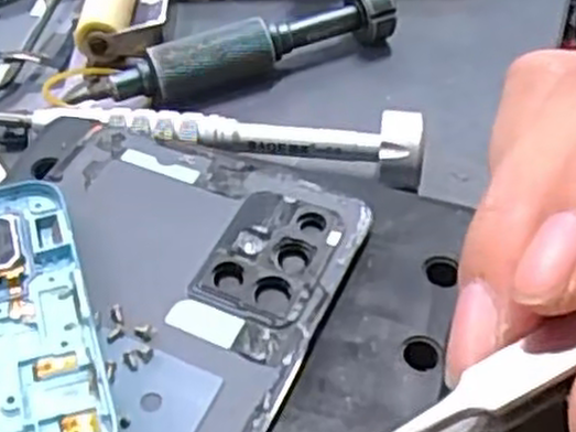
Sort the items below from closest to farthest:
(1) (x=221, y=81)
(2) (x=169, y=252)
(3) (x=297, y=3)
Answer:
(2) (x=169, y=252)
(1) (x=221, y=81)
(3) (x=297, y=3)

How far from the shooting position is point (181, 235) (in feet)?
0.58

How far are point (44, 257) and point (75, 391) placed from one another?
0.105ft

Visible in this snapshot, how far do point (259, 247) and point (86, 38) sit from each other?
10.1 centimetres

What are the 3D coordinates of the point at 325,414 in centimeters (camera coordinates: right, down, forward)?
(0.6, 3.4, 15.0)

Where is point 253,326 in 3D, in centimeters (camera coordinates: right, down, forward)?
(-0.7, 2.1, 15.9)

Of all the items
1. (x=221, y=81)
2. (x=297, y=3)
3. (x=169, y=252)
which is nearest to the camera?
(x=169, y=252)

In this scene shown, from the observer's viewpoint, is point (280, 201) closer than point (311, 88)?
Yes

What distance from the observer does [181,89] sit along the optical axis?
0.22 metres

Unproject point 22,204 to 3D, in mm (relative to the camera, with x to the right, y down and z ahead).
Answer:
(-58, -2, 176)

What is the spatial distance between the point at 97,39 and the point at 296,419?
134 millimetres

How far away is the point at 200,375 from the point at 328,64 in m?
0.12

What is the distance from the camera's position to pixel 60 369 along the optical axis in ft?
0.48

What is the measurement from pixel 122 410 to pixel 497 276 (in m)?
0.07

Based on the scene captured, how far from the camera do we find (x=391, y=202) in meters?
0.18

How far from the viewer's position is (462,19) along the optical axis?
0.842 feet

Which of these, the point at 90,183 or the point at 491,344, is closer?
the point at 491,344

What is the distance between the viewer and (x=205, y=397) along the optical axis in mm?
150

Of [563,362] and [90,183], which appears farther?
[90,183]

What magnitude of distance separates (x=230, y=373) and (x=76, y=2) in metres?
0.16

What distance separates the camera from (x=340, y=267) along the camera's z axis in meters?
0.17

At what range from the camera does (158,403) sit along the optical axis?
14.9 centimetres

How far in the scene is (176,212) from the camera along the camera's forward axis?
18.0 centimetres
